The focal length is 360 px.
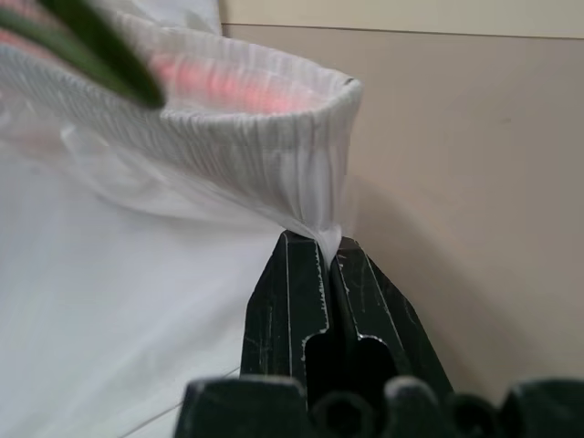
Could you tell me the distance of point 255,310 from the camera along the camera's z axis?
64 mm

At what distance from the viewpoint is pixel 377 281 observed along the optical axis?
67 millimetres

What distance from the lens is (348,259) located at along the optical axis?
0.230ft

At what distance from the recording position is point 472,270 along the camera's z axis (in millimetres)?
144

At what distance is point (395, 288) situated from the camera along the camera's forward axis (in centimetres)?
6.6

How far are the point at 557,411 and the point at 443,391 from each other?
0.57 inches

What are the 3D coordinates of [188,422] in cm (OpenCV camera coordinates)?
(-1.3, 2.7, 4.7)

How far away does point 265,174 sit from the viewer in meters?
0.07

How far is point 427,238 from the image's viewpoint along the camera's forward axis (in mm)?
154

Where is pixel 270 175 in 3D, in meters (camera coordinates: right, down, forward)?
(-0.003, -0.008, 0.070)

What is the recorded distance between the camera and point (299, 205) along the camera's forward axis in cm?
7.2

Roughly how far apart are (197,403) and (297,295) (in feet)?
0.08

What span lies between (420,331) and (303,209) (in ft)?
0.10

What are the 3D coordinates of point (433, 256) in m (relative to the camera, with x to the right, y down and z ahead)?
(0.061, 0.016, 0.150)

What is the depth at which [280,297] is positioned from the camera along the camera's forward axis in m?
0.06

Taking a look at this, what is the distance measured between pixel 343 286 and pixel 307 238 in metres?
0.01

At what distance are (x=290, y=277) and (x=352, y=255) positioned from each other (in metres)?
0.01

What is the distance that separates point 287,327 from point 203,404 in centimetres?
1.8
